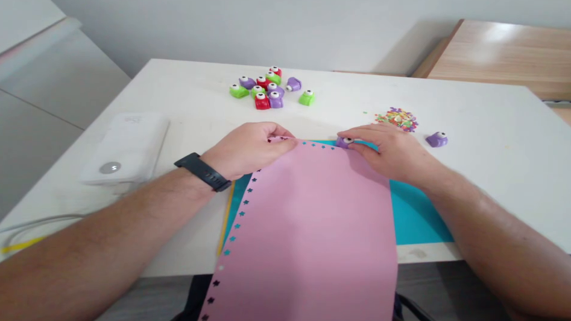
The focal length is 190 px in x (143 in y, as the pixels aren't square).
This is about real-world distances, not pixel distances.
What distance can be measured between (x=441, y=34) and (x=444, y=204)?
89.0 centimetres

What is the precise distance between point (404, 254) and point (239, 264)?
0.20 metres

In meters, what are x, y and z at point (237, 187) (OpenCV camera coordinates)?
(-0.065, 0.049, 0.288)

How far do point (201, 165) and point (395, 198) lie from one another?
10.55 inches

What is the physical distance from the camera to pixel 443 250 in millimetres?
233

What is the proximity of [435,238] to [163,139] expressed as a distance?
445 millimetres

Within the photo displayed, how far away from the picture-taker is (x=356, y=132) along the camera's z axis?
10.27 inches

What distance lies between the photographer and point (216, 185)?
0.701 feet

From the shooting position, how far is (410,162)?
0.21m

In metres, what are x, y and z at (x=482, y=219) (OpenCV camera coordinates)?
(0.215, 0.087, 0.182)

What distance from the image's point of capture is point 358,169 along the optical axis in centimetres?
30.0

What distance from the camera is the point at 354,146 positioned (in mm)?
285

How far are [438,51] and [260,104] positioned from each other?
84.5 cm

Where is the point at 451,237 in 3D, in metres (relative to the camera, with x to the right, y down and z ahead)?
(0.226, 0.140, 0.237)

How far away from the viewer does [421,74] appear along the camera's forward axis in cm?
72.6

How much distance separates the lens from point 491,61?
2.096ft

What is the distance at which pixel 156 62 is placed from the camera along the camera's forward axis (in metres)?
0.44
